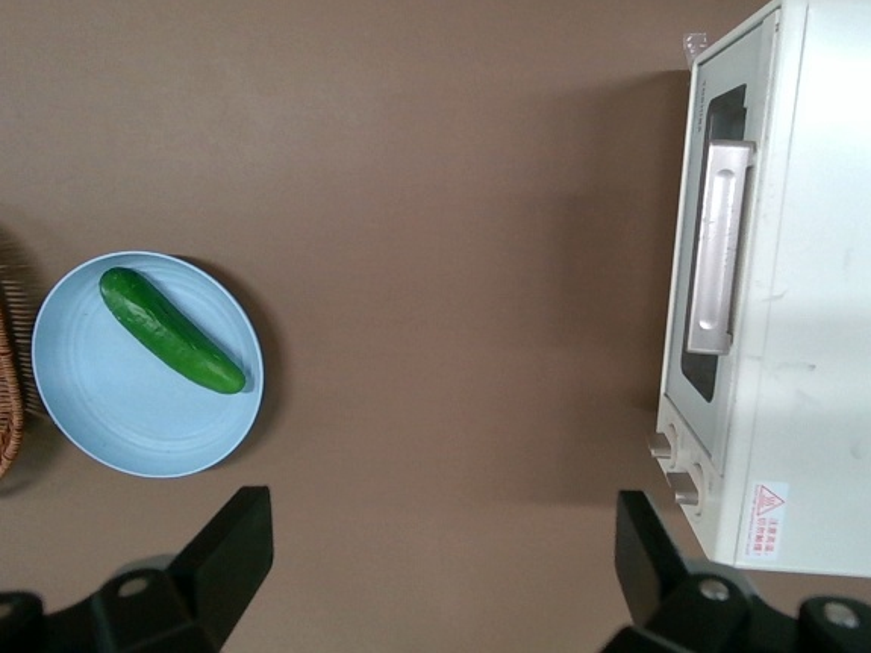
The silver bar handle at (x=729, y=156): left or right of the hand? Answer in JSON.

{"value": "right"}

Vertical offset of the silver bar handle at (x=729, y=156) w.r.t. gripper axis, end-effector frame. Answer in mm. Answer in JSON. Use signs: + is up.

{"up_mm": 108}

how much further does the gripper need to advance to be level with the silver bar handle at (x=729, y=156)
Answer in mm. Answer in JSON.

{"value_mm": 216}

